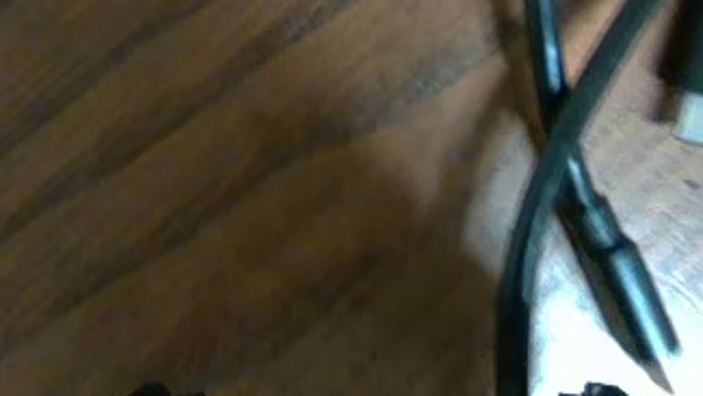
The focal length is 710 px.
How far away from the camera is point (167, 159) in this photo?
0.335 ft

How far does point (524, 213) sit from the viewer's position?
0.105 meters

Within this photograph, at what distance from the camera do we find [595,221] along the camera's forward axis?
0.105 m

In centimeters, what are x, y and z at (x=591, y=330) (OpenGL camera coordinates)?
(3.8, -2.1, -10.9)

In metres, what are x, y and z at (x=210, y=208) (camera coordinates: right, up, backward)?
(-0.020, -0.002, -0.103)

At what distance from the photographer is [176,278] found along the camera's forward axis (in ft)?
0.343

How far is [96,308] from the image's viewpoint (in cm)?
10.4

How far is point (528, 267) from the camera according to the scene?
0.348ft

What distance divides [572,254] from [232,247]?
0.052 m

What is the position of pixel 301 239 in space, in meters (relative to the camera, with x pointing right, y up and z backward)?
(-0.007, -0.006, -0.105)

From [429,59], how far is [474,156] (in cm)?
1.6

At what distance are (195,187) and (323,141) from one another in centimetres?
2.0

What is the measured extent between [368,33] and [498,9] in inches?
0.77

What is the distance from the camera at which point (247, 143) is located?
0.102 meters

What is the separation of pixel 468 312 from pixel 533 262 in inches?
0.49

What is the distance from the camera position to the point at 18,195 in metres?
0.102

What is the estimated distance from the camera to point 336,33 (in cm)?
10.1

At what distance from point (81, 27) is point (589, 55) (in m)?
0.074
